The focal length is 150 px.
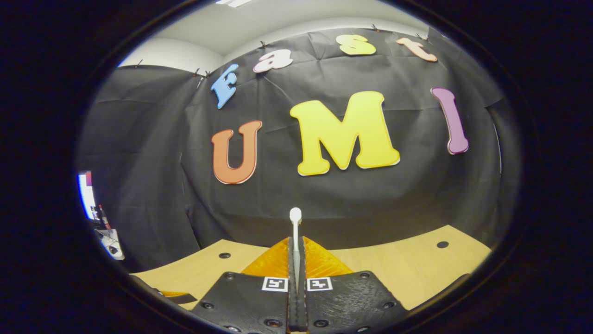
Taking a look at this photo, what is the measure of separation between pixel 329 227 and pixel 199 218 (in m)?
0.747

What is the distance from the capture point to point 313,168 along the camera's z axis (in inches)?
20.54

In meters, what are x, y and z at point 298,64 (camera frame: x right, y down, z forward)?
(-0.002, -0.609, 0.565)

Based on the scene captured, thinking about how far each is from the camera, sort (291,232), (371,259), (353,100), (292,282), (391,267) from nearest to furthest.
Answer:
(292,282)
(391,267)
(371,259)
(353,100)
(291,232)

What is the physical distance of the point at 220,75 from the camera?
2.452 feet

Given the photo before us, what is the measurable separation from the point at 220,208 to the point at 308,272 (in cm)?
71.4

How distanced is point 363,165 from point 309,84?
439 mm

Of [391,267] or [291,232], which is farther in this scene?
[291,232]

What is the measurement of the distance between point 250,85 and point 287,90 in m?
0.255

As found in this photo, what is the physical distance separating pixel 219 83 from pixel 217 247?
1138mm

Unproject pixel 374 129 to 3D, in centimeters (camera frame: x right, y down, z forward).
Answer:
(25.9, -16.2, 44.4)

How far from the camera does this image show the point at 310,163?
1.726 ft

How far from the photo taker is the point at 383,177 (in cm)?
43.6

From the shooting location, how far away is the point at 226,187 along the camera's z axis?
0.648 m

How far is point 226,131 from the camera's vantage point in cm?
66.3

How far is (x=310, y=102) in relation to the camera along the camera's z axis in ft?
1.739

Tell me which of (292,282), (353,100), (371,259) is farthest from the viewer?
(353,100)

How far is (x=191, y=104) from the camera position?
76.6cm

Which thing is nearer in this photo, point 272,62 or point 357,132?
point 357,132

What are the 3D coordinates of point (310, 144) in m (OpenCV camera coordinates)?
(0.044, -0.106, 0.528)

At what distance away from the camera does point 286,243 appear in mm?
123

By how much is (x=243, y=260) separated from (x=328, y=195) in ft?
1.486

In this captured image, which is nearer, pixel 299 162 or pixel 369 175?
pixel 369 175
